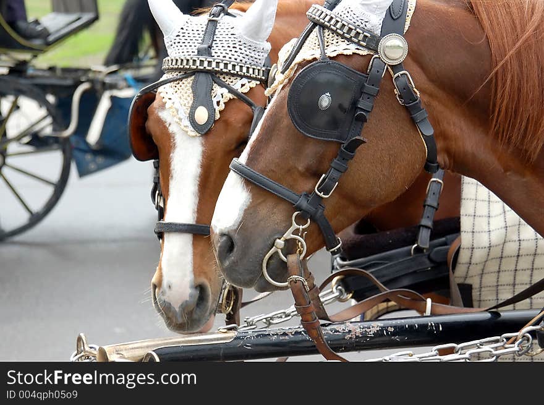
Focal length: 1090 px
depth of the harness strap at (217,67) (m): 2.3
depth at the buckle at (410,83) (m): 1.9
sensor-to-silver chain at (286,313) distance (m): 2.5
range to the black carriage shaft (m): 2.1
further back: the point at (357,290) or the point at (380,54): point at (357,290)
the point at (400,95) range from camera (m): 1.9
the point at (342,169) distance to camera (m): 1.9
